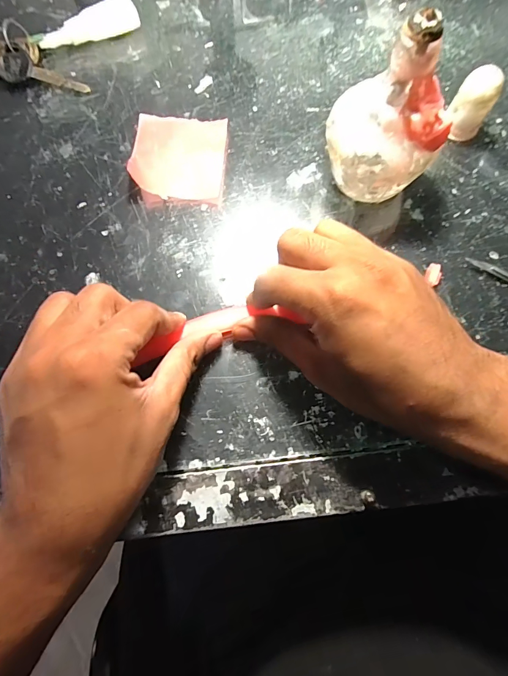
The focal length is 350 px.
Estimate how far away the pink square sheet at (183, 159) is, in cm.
28.2
